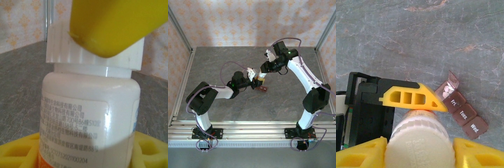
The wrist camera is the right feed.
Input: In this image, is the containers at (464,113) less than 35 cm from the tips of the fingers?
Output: yes
